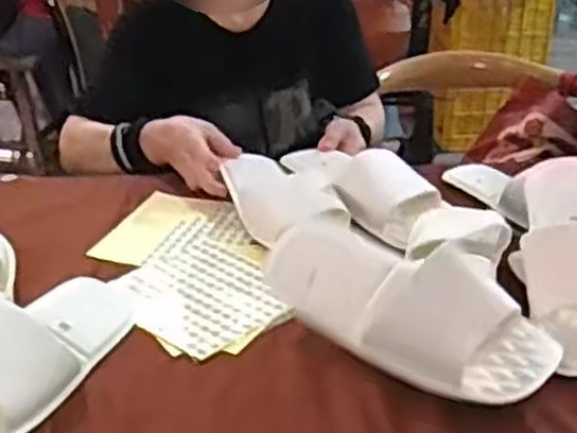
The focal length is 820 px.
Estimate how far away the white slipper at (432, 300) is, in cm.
73.0
